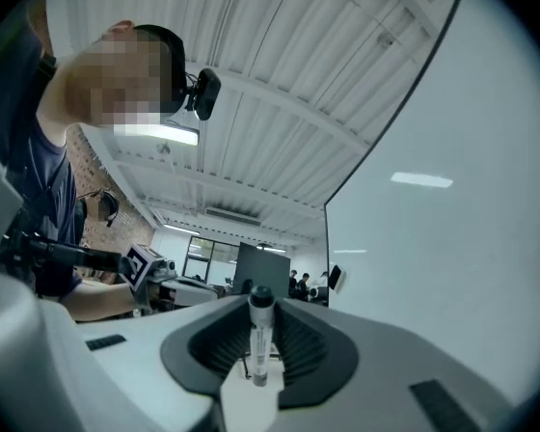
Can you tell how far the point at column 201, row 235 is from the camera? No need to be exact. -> 179 in
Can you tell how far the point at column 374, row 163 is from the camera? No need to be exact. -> 19 in
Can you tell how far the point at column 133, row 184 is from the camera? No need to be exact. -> 105 in
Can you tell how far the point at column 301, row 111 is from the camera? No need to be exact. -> 51 in
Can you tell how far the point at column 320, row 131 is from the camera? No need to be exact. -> 66 in
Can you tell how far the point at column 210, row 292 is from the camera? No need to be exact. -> 9 in
